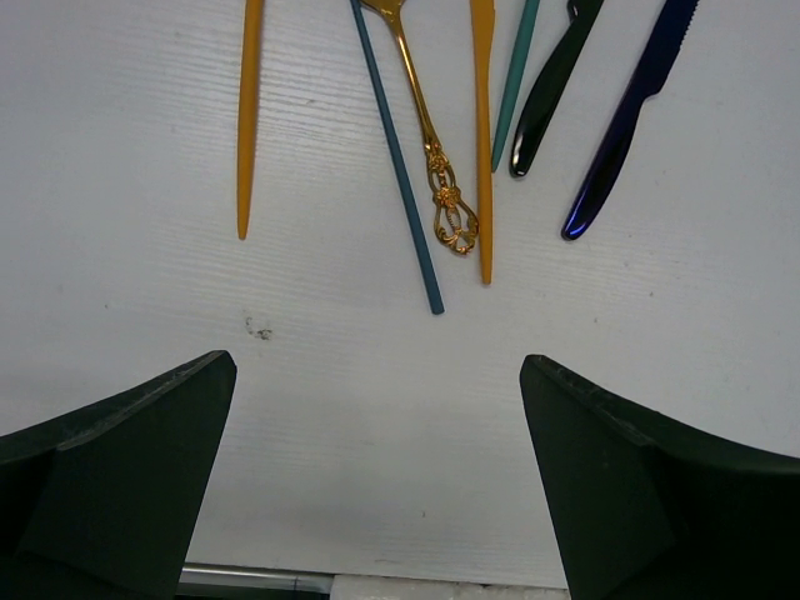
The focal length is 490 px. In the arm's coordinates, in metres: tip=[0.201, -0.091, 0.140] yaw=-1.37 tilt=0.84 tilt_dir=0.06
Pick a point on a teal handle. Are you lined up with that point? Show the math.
Teal handle: pixel (515, 56)
Spot straight below the gripper: (350, 325)
Gap right in the image ≈ 0.091 m
Gap up in the image ≈ 0.152 m
Image right, in the arm's axes = (cos(yaw), sin(yaw)) = (cos(-1.37), sin(-1.37)) = (0.199, -0.980)
Image up, in the arm's axes = (-sin(yaw), cos(yaw)) = (0.980, 0.199)
Move = gap right * image right + gap up * image up = 0.091 * (0.199, -0.980) + 0.152 * (0.980, 0.199) = (0.167, -0.059) m
Target = tip + move = (0.201, -0.091) + (0.167, -0.059) = (0.368, -0.150) m
Length of the move = sqrt(0.167^2 + (-0.059)^2) = 0.177 m
Lined up (within 0.02 m)? 0.177 >= 0.02, so no
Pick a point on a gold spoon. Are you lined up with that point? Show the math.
Gold spoon: pixel (459, 238)
Spot straight below the gripper: (350, 325)
Gap right in the image ≈ 0.061 m
Gap up in the image ≈ 0.050 m
Image right, in the arm's axes = (cos(yaw), sin(yaw)) = (cos(-1.37), sin(-1.37)) = (0.199, -0.980)
Image up, in the arm's axes = (-sin(yaw), cos(yaw)) = (0.980, 0.199)
Move = gap right * image right + gap up * image up = 0.061 * (0.199, -0.980) + 0.050 * (0.980, 0.199) = (0.061, -0.050) m
Target = tip + move = (0.201, -0.091) + (0.061, -0.050) = (0.262, -0.141) m
Length of the move = sqrt(0.061^2 + (-0.050)^2) = 0.079 m
Lined up (within 0.02 m)? 0.079 >= 0.02, so no
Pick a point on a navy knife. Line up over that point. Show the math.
Navy knife: pixel (651, 74)
Spot straight below the gripper: (350, 325)
Gap right in the image ≈ 0.175 m
Gap up in the image ≈ 0.147 m
Image right, in the arm's axes = (cos(yaw), sin(yaw)) = (cos(-1.37), sin(-1.37)) = (0.199, -0.980)
Image up, in the arm's axes = (-sin(yaw), cos(yaw)) = (0.980, 0.199)
Move = gap right * image right + gap up * image up = 0.175 * (0.199, -0.980) + 0.147 * (0.980, 0.199) = (0.179, -0.142) m
Target = tip + move = (0.201, -0.091) + (0.179, -0.142) = (0.380, -0.233) m
Length of the move = sqrt(0.179^2 + (-0.142)^2) = 0.228 m
Lined up before moving (within 0.02 m)? 0.228 >= 0.02, so no
